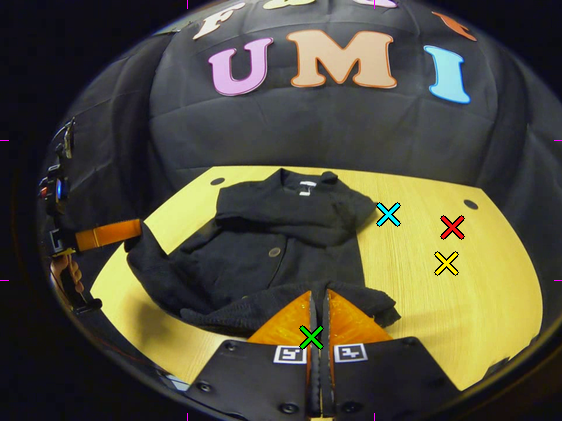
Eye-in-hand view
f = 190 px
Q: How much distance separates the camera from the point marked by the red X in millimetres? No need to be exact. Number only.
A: 297
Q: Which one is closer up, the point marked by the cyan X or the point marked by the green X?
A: point marked by the green X
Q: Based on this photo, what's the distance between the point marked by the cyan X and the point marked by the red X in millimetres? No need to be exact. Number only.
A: 162
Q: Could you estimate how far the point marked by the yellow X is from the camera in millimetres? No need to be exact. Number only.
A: 227
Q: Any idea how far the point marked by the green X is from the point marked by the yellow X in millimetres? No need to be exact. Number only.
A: 308
